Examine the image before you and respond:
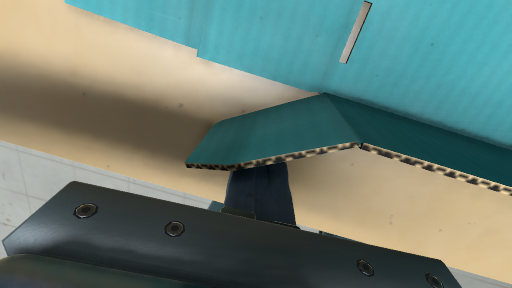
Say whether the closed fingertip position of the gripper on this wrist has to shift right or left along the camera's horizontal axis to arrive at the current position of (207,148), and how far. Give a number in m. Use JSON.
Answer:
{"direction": "left", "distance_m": 0.025}

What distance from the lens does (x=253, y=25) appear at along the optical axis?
0.133 meters

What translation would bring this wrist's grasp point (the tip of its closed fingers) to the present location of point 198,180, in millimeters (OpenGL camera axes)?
(-48, -29, -35)

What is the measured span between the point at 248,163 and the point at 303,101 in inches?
2.64

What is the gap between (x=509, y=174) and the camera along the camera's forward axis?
90 mm

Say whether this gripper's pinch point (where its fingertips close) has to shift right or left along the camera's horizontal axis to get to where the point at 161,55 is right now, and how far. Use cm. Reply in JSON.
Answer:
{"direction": "left", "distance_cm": 6.2}

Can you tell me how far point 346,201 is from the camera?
0.592ft

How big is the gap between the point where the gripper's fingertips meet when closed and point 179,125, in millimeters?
61

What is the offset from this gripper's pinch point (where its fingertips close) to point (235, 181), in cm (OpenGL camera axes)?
(-1.0, -1.5, 5.5)

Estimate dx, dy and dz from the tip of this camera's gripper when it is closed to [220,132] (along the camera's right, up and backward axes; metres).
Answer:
(-0.021, 0.007, 0.021)

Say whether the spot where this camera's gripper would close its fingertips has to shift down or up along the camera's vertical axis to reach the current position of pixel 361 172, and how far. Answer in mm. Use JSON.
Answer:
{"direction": "down", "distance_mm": 20}

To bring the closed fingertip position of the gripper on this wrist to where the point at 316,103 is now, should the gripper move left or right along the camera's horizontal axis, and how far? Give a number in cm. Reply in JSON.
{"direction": "right", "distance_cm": 3.2}

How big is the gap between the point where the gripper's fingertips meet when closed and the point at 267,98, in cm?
3.1

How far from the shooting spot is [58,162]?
3.989 ft

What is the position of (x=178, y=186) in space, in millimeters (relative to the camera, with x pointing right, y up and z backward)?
(-64, -35, -192)

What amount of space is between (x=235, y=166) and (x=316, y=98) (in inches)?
2.84

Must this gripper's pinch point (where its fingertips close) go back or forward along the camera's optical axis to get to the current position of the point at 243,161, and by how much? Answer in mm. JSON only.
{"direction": "back", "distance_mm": 64}

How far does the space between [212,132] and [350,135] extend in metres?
0.081

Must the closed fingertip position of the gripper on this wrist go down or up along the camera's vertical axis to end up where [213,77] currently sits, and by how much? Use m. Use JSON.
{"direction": "up", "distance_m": 0.044}

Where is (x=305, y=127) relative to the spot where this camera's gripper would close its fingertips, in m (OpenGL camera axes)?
(0.020, 0.008, 0.052)
